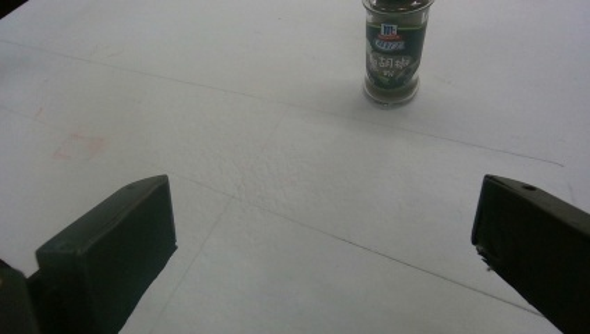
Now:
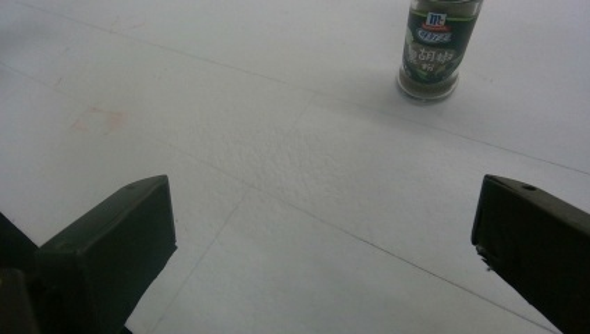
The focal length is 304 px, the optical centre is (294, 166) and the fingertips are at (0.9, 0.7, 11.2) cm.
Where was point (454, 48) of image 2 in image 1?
[409, 54]
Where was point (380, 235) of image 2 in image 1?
[357, 233]
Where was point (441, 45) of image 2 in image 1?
[397, 52]
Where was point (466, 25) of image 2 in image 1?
[417, 33]
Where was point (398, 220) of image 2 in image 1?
[373, 217]
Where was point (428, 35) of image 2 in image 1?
[384, 44]
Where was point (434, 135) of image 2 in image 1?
[402, 136]
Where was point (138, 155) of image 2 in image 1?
[120, 177]
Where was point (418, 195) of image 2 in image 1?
[390, 192]
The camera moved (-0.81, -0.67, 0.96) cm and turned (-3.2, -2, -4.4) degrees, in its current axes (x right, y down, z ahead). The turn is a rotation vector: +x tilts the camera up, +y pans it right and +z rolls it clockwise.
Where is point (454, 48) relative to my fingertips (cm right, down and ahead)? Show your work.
In image 1: (409, 54)
Lens distortion: small
With the camera's turn undone = (409, 54) rotated by (3.2, 2, 4.4) degrees = (433, 42)
Shift in x = 433 - 454 = -21 px
Pixels from centre = 433 - 294 = 139 px
Depth = (focal length * move right - pixels from centre * move ahead) / shift = (304 * (-0.81) - 139 * 0.96) / (-21) = (-246.24 - 133.44) / (-21) = -379.68 / (-21) = 18.1 cm
Right of the camera ~ 9.7 cm
Down from the camera ~ -7.1 cm
Offset = (right, down, depth) - fingertips = (9.7, -7.1, 18.1) - (0.9, 0.7, 11.2) = (8.8, -7.8, 6.9) cm
Between the fingers? no
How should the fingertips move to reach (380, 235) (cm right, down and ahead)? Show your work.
In image 1: (357, 233)
Lens distortion: small
With the camera's turn undone = (357, 233) rotated by (3.2, 2, 4.4) degrees = (363, 221)
Shift in x = 363 - 380 = -17 px
Pixels from centre = 363 - 294 = 69 px
Depth = (focal length * move right - pixels from centre * move ahead) / shift = (304 * (-0.81) - 69 * 0.96) / (-17) = (-246.24 - 66.24) / (-17) = -312.48 / (-17) = 18.4 cm
Right of the camera = (x - centre x) * depth / focal length = (380 - 294) * 18.4 / 304 = 5.2 cm
Down from the camera = (y - centre y) * depth / focal length = (235 - 166) * 18.4 / 304 = 4.2 cm
Offset = (right, down, depth) - fingertips = (5.2, 4.2, 18.4) - (0.9, 0.7, 11.2) = (4.3, 3.5, 7.2) cm
Between the fingers? no
